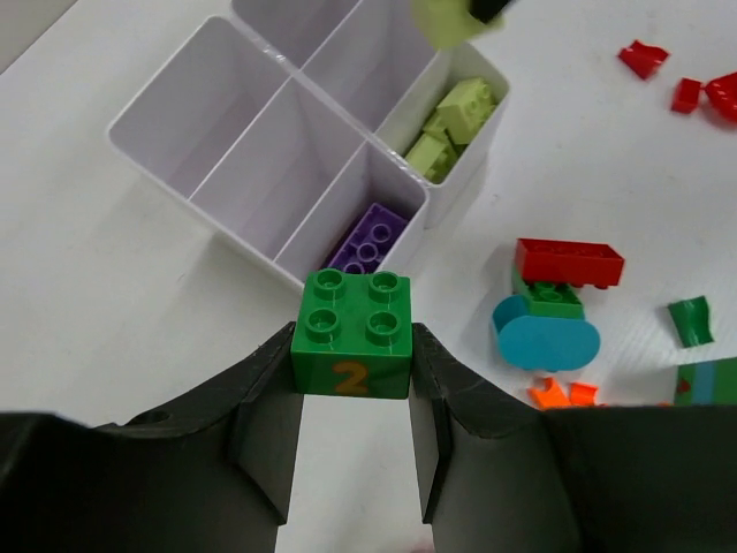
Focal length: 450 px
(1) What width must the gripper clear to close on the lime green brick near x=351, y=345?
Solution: I'd say 3.1 cm.
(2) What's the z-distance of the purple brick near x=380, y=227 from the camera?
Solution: Close to 30.0 cm.
